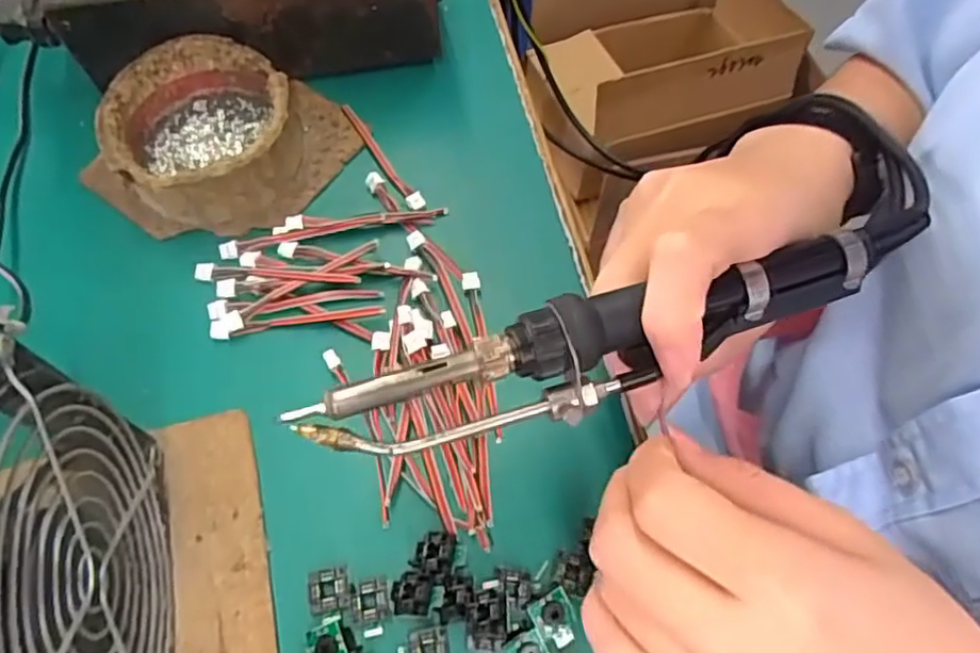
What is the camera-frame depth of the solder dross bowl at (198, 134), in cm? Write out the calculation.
Edges: (95, 133), (301, 133)
Physical size across the view ≈ 9.9 cm
Size in pixels = 301 - 95 = 206 px
Focal length ≈ 700 px
Distance = focal length × physical size / size in pixels = 700 × 9.9 / 206 = 33.6 cm
